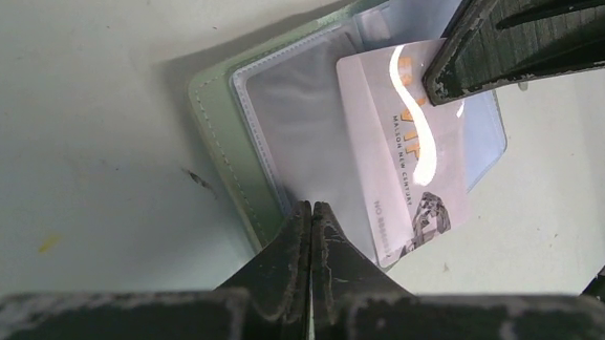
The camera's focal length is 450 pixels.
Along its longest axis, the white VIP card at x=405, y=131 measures 0.084 meters.
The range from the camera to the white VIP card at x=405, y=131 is 0.179 meters.
